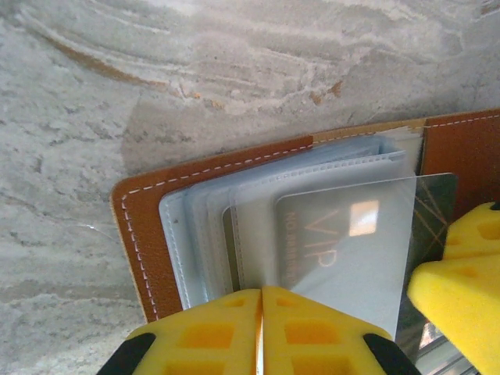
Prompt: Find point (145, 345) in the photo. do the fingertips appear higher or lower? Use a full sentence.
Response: The fingertips are higher in the photo.

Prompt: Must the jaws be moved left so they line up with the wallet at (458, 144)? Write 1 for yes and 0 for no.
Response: 0

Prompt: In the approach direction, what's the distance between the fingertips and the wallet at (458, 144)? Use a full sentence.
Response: The wallet at (458, 144) lies ahead of the gripper tips, along the gripper axis, by 35 millimetres.

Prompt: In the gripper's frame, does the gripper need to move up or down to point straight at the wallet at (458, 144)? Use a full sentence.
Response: To aim directly at the wallet at (458, 144), the end effector must shift, in its own frame, up.

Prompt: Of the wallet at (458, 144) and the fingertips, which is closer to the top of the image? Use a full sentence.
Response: The wallet at (458, 144) is closer to the top edge than the fingertips.

